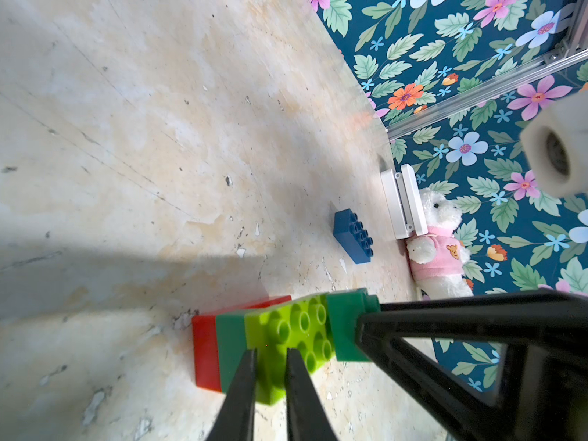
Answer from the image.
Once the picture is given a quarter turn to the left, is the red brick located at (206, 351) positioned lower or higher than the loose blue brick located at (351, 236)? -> lower
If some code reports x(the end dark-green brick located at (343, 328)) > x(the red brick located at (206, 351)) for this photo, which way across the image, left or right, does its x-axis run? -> right
